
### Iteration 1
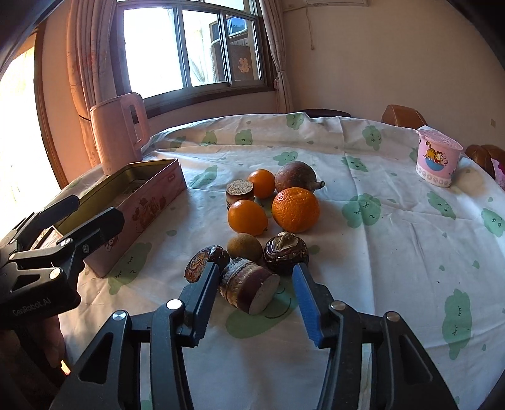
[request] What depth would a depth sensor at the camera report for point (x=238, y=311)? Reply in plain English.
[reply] Depth: 127 millimeters.
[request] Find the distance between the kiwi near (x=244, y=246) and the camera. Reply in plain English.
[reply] Looks like 154 millimeters.
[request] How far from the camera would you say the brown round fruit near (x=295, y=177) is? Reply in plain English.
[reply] That's 201 millimeters.

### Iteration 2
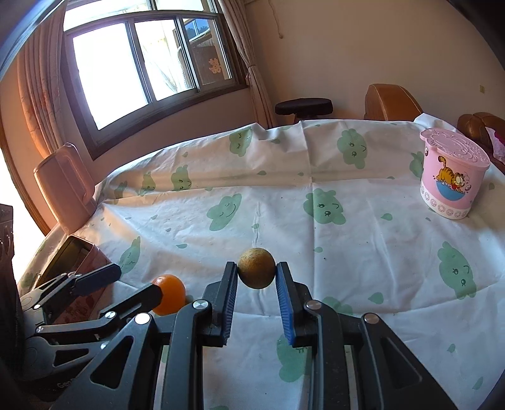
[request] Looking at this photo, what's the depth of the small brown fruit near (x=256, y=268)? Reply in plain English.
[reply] It's roughly 113 millimeters from the lens.

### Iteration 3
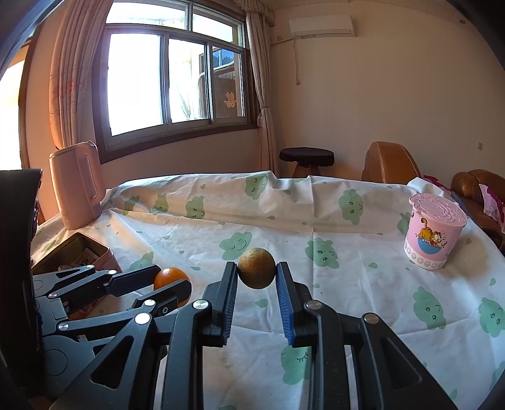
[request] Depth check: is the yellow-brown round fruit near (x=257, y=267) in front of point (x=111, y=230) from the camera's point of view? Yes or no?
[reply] Yes
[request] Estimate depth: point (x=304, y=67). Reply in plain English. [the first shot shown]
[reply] Roughly 1866 millimeters from the viewpoint.
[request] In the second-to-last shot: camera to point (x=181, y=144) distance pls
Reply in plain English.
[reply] Point (x=181, y=144) sits about 349 millimeters away.
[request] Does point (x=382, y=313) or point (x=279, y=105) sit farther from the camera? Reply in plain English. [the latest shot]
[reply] It would be point (x=279, y=105).
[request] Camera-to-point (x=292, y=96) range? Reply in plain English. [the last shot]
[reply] It's about 2081 millimeters away.
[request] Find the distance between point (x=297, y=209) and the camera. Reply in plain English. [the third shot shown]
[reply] Its depth is about 316 millimeters.
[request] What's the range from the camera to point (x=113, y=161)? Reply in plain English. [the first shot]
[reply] Depth: 418 millimeters.
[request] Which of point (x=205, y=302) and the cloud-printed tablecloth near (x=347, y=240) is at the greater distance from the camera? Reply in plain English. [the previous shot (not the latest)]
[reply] The cloud-printed tablecloth near (x=347, y=240), I'd say.
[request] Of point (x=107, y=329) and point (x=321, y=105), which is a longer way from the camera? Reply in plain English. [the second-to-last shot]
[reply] That would be point (x=321, y=105).
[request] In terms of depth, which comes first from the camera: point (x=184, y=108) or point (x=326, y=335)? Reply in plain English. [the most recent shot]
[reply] Point (x=326, y=335), it seems.
